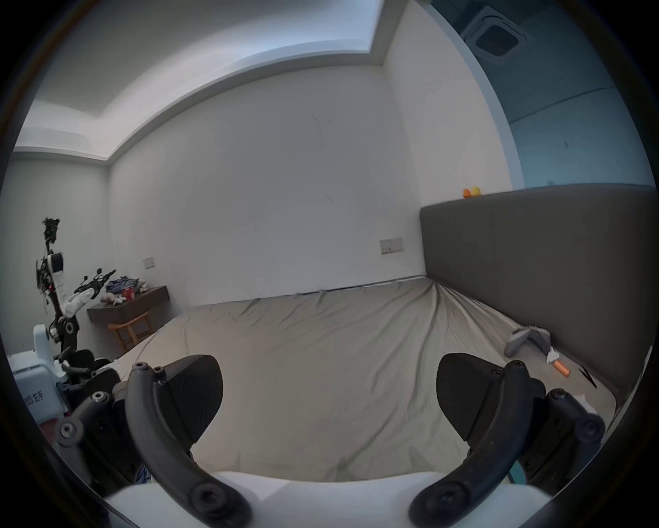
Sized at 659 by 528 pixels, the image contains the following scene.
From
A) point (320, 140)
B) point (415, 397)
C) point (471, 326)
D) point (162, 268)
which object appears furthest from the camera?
point (162, 268)

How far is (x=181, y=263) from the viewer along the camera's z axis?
134.9cm

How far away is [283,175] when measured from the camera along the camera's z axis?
1.25m

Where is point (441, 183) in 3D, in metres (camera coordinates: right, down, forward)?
(0.668, -0.484, 0.980)

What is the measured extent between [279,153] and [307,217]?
51.7 centimetres

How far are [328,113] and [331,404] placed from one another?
1.65 metres

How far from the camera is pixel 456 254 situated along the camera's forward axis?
0.90 metres

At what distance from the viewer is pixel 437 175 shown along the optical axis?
1.00 m

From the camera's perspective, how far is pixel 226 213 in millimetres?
1285

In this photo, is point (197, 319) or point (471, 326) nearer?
point (471, 326)

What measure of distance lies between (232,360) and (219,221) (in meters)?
1.04

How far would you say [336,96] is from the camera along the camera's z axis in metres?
1.13

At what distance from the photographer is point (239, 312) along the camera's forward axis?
118.1cm

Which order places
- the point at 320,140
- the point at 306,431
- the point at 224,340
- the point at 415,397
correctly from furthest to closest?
the point at 320,140, the point at 224,340, the point at 415,397, the point at 306,431

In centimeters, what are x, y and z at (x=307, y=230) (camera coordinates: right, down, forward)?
(-15.1, -23.5, 132.2)

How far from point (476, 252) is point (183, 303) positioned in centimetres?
215.3

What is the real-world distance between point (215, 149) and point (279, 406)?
1677mm

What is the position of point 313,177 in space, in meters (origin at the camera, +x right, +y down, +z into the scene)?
(-0.111, -0.595, 1.256)

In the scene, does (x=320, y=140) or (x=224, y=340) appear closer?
(x=224, y=340)

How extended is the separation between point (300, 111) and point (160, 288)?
1888 millimetres

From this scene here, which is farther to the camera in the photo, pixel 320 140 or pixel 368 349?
pixel 320 140

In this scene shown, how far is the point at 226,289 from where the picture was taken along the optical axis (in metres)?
1.39

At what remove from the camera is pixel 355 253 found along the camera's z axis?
1.35m
